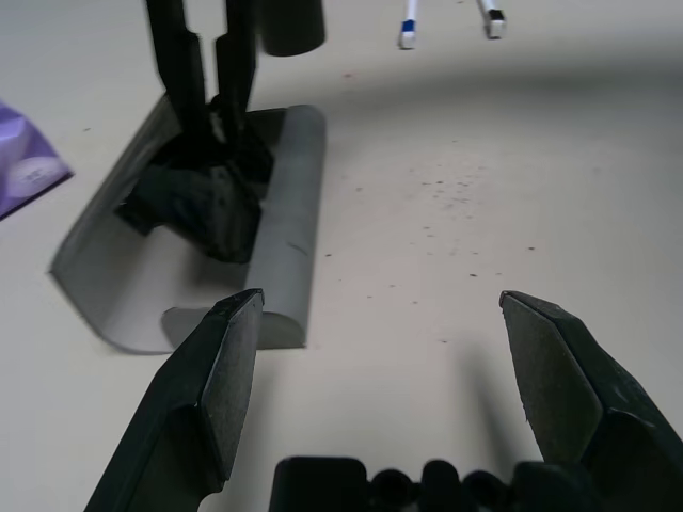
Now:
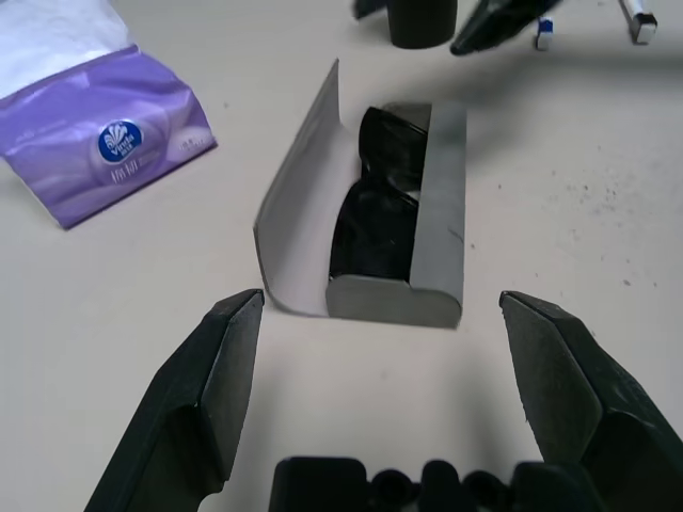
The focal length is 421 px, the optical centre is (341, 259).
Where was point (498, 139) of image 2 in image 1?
[361, 141]
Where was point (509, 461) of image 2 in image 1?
hidden
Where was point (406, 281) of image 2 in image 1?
hidden
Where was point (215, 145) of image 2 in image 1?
[69, 174]
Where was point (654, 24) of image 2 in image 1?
[503, 19]
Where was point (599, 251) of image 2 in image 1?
[449, 246]
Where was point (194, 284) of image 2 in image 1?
[32, 335]
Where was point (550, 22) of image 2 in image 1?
[412, 22]
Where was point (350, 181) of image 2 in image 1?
hidden
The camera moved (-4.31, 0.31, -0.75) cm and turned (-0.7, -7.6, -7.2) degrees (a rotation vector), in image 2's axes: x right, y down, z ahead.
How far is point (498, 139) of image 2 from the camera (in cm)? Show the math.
Same point in image 1: (361, 141)
Lens distortion: small
With the camera's turn undone = (361, 141) rotated by (0.7, 7.6, 7.2) degrees = (433, 140)
Shift in x = 433 - 498 = -65 px
Pixels from centre = 433 - 341 = 92 px
Depth = (focal length * move right - pixels from centre * move ahead) / shift = (421 * (-4.31) - 92 * (-0.75)) / (-65) = (-1814.51 - (-69)) / (-65) = -1745.51 / (-65) = 26.9 cm
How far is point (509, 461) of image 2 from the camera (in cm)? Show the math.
Same point in image 1: hidden, so can't triangulate
Estimated depth ~ 13.7 cm
